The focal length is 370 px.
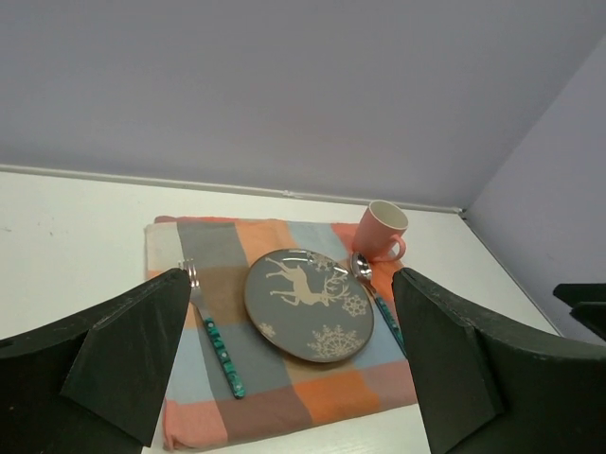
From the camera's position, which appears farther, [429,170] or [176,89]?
[429,170]

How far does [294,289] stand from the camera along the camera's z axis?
1.938 ft

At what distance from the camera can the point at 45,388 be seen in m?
0.068

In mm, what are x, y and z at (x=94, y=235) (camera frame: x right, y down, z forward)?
(-314, 5, 546)

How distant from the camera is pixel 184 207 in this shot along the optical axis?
659 mm

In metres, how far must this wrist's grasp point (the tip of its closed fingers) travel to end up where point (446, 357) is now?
0.070

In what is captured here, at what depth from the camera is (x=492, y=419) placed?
0.073 m

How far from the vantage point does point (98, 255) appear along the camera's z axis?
1.714 feet

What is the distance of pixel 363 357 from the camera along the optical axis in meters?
0.545

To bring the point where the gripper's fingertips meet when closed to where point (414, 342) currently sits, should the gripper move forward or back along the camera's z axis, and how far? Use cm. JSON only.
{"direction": "back", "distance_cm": 2.5}

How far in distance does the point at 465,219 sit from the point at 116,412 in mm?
1076

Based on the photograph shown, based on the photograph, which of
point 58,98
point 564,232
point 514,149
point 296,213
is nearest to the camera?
point 58,98

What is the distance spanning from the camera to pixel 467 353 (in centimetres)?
8.4

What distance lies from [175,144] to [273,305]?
1.144 ft

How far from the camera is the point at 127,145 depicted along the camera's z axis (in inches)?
25.41

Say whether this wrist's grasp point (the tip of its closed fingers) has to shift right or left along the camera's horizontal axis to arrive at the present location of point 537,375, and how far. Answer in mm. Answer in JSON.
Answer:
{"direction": "right", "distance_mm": 43}

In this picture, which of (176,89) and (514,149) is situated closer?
(176,89)

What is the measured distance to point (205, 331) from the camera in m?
0.488

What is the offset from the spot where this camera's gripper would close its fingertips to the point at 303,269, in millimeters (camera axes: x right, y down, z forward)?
(2, 46, 479)

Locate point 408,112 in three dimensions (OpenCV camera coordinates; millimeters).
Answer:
(213, -249, 764)

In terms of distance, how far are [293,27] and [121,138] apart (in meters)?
0.342

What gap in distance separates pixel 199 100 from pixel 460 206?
0.759 meters

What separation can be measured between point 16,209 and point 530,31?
0.942 metres

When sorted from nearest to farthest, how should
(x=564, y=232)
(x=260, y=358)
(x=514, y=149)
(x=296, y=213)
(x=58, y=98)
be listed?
(x=260, y=358) → (x=58, y=98) → (x=296, y=213) → (x=564, y=232) → (x=514, y=149)

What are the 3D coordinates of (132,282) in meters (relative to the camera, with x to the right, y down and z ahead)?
(-0.239, 0.069, 0.508)

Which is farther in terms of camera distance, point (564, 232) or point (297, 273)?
point (564, 232)

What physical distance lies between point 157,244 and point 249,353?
0.225 metres
